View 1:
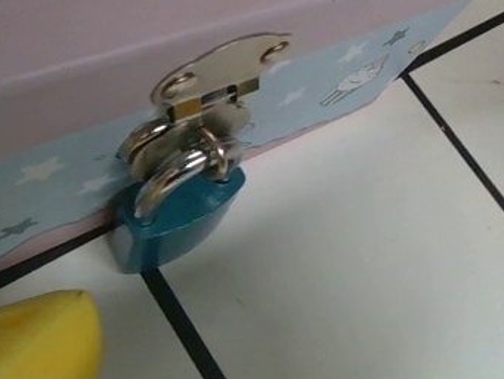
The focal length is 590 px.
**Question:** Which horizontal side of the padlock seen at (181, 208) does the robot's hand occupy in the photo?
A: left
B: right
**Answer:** B

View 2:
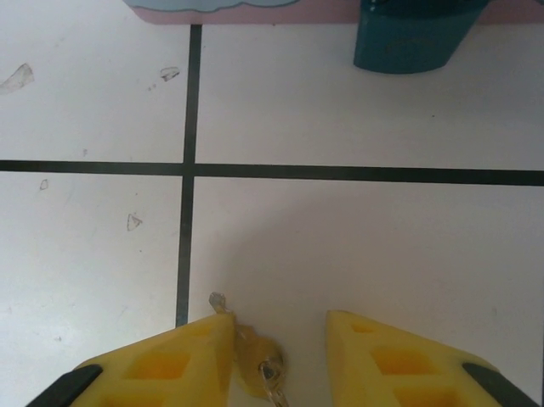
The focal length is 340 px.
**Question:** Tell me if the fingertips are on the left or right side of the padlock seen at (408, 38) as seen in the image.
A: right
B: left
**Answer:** B

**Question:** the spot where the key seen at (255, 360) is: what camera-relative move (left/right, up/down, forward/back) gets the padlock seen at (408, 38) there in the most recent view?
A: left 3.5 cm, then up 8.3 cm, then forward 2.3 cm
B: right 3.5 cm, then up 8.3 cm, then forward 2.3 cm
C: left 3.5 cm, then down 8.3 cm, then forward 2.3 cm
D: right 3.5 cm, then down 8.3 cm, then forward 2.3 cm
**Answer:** C

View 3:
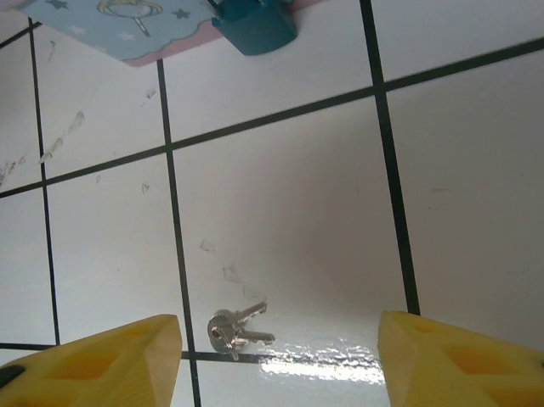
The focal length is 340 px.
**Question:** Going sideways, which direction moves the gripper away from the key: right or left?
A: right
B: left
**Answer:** A

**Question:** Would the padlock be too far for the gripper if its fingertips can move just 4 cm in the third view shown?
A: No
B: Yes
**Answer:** B

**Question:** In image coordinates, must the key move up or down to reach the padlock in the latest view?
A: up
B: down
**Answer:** A

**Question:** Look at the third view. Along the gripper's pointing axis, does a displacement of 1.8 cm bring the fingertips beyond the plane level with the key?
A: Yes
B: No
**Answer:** B

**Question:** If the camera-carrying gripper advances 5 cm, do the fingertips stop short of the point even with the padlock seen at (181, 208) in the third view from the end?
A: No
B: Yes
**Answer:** A

